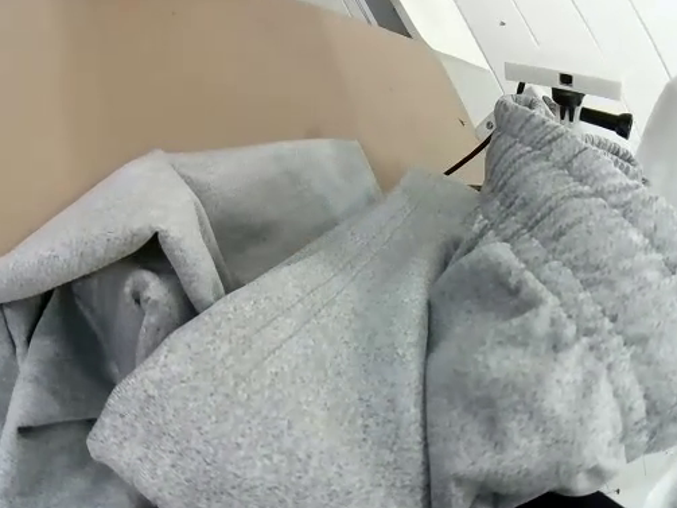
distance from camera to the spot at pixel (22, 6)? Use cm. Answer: 17.7 centimetres.
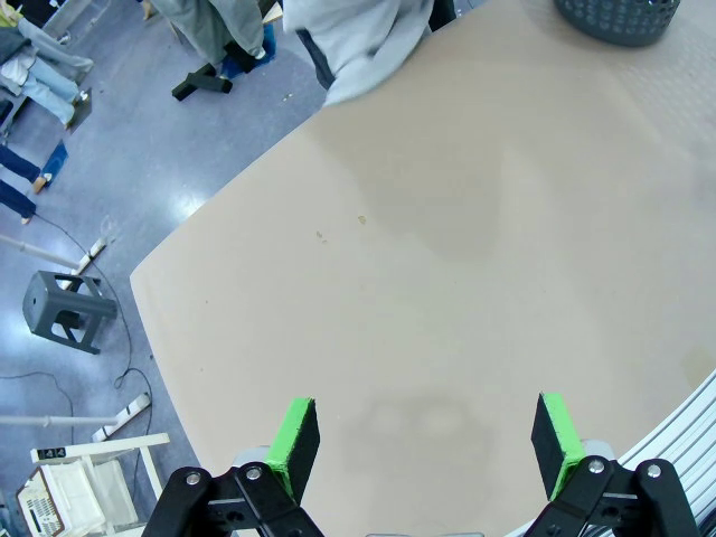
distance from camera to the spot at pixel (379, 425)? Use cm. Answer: 43.1 centimetres.
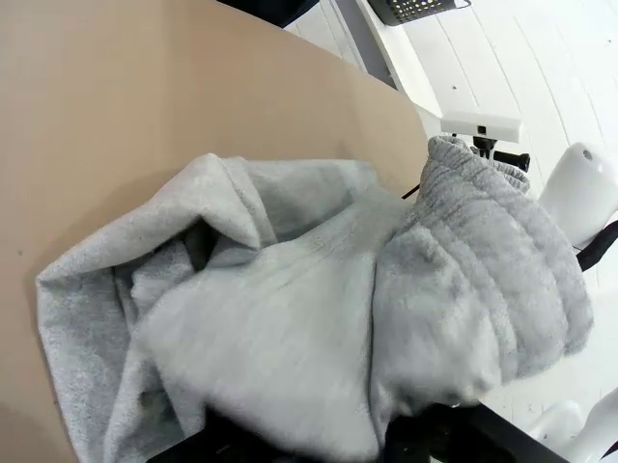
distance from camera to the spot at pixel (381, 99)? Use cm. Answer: 49.3 centimetres.
